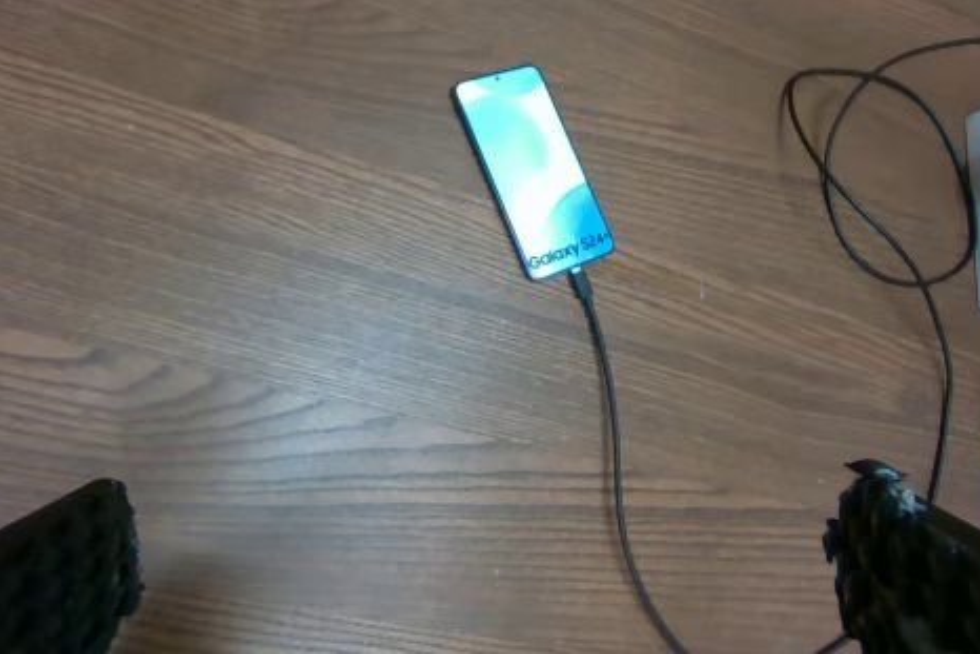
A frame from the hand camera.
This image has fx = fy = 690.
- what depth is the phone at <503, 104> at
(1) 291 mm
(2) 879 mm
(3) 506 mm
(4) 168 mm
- 3
